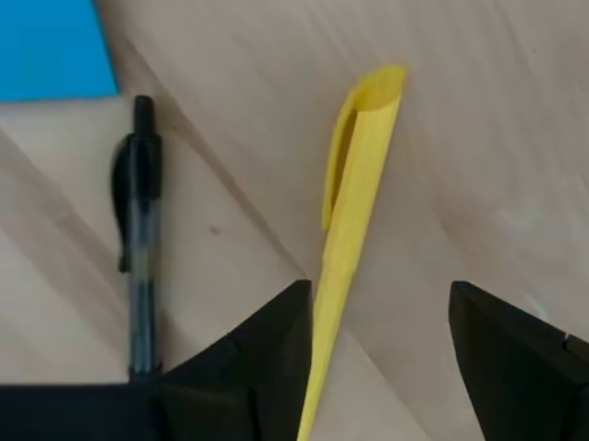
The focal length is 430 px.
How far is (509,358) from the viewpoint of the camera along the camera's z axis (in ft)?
0.232

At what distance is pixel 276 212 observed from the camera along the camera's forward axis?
0.456 feet

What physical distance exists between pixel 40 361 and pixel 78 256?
0.046 metres

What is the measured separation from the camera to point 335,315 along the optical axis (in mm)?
145

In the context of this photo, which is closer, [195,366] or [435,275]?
[195,366]

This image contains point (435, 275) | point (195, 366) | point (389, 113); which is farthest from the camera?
point (435, 275)

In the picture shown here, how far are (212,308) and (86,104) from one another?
76mm

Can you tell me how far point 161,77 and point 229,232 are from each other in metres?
0.051

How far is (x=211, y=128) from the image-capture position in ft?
0.434

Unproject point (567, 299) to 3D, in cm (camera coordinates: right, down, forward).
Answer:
(9.8, 2.9, 14.2)

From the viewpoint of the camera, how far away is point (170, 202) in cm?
14.0

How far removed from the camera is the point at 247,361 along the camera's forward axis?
0.213ft

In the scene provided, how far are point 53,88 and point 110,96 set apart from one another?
0.047ft

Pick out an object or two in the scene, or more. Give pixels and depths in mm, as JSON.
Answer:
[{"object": "yellow pen", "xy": [356, 209], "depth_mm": 130}, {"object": "black pen", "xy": [136, 249], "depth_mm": 140}]

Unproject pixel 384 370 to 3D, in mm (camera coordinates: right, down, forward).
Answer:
(34, 56, 155)

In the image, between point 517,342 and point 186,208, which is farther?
point 186,208

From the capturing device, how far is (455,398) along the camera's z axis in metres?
0.157

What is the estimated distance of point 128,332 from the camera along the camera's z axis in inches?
6.10
